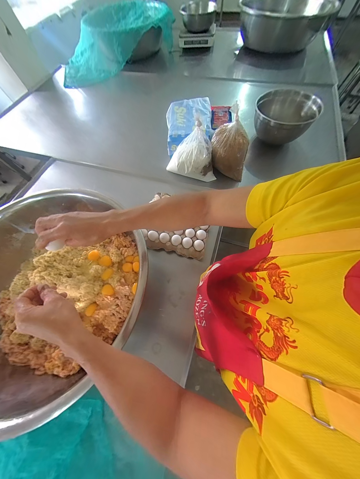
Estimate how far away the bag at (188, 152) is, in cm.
77.3
